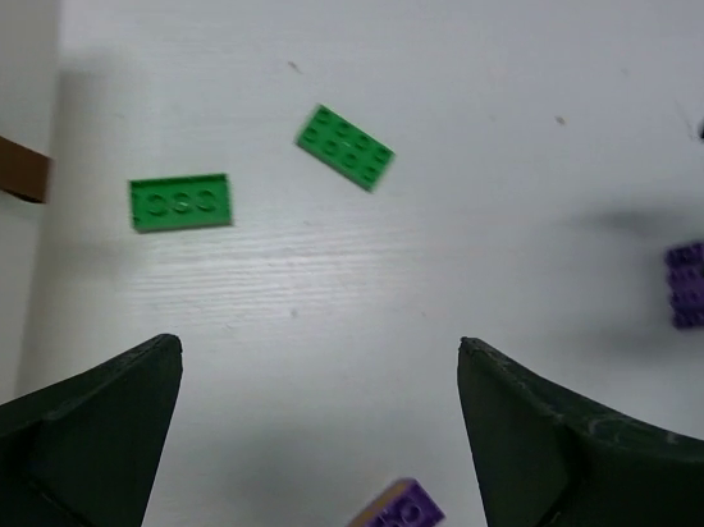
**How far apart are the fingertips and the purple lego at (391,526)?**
The distance separating the purple lego at (391,526) from the fingertips is 21.3 cm.

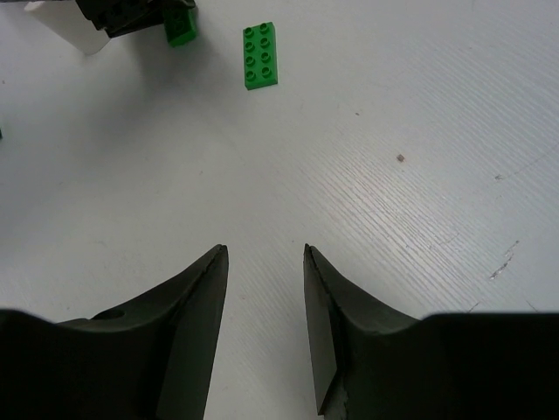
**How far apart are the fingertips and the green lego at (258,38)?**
The distance separating the green lego at (258,38) from the fingertips is 26.8 cm.

